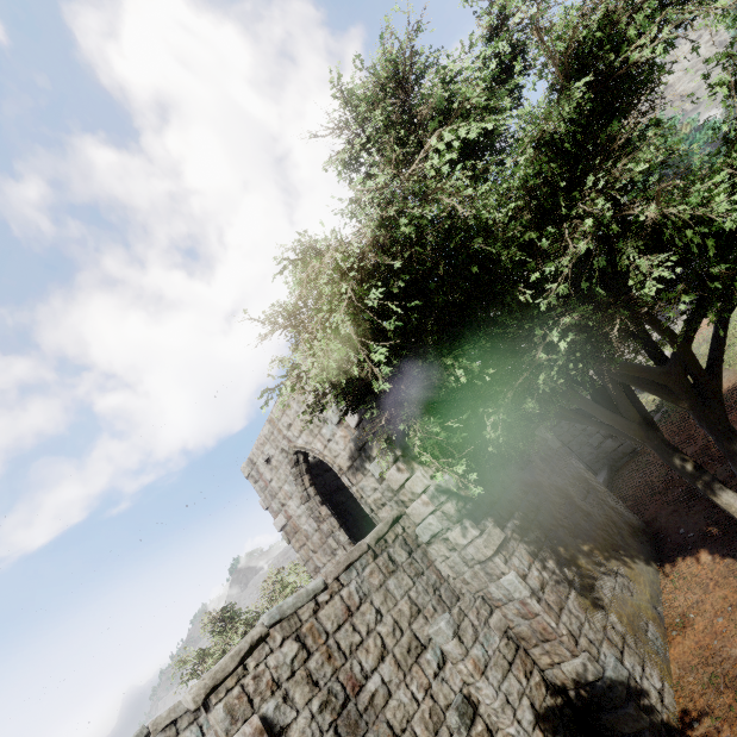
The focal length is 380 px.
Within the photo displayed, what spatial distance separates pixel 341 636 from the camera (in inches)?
246

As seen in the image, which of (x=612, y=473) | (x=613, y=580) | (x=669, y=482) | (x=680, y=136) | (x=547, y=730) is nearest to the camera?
(x=547, y=730)

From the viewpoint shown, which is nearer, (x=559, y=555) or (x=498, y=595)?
(x=498, y=595)

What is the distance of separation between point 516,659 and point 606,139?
27.6ft

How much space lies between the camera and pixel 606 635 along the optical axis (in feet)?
23.7

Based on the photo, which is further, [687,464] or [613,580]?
[613,580]

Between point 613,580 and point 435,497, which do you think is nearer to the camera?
point 435,497

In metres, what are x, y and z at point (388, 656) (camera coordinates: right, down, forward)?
(0.34, 4.86, 6.37)

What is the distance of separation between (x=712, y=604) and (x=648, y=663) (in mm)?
1929

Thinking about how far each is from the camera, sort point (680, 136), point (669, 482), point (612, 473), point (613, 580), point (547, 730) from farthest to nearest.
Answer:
point (680, 136) → point (612, 473) → point (669, 482) → point (613, 580) → point (547, 730)

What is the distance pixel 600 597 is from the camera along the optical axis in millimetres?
7905

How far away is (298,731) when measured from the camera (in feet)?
16.9

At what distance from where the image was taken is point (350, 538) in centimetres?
1051

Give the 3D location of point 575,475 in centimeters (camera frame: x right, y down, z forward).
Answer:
(597, 310, 1098)

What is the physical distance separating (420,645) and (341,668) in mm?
1611

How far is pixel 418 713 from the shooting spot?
5973 millimetres

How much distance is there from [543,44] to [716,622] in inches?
401

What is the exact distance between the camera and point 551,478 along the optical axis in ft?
33.8

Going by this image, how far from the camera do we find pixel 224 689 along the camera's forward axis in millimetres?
5103

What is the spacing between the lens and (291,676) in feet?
18.2

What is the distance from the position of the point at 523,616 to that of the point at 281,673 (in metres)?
4.52

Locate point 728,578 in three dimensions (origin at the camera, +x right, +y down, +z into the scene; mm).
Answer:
(7418, 4333, 7840)

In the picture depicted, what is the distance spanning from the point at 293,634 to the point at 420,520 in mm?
3366
